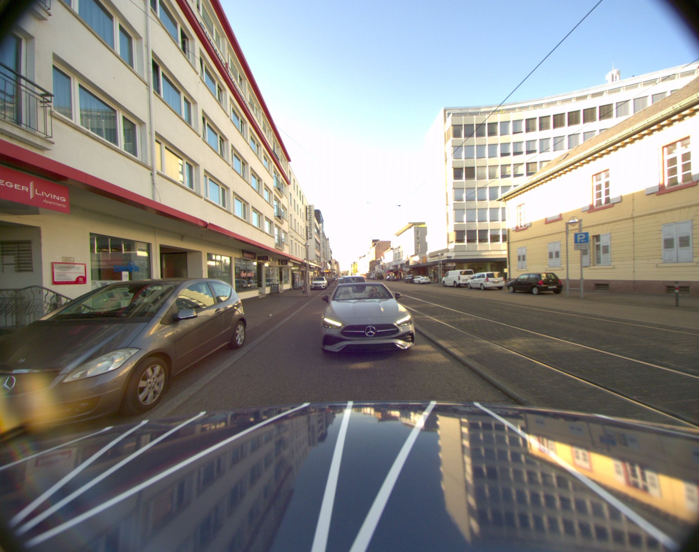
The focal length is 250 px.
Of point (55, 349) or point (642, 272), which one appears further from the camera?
point (642, 272)

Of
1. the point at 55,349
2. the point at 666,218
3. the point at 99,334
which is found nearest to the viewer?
the point at 55,349

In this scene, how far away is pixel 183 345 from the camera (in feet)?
11.7

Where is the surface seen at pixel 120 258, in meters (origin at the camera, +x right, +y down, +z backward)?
(-10.67, -0.92, -11.35)

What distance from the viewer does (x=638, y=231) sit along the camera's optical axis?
13.8 metres

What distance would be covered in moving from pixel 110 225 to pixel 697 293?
23.5 m

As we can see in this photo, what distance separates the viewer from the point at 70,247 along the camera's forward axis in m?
5.82

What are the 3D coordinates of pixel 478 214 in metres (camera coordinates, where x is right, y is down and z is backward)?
(19.31, -9.77, -37.12)

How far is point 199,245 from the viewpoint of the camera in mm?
11031

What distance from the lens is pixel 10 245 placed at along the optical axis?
5163 millimetres

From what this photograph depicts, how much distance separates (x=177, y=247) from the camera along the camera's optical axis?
9.60 m

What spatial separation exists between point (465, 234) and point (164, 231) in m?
37.9

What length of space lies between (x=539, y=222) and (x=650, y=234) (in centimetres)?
782

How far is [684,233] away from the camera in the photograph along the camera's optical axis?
39.1ft

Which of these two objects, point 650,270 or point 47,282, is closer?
point 47,282

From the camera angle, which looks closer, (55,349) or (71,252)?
(55,349)

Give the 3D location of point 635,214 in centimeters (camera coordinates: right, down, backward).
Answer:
(1613, -364, -1392)

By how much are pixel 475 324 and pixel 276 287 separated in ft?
57.6

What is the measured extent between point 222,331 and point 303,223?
3748 cm

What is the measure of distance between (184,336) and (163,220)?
4.86 meters

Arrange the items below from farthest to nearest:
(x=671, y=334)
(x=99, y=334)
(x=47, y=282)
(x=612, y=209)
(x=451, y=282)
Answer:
(x=451, y=282)
(x=612, y=209)
(x=671, y=334)
(x=47, y=282)
(x=99, y=334)

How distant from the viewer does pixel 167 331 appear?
333cm

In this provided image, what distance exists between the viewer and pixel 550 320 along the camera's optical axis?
7.85 meters
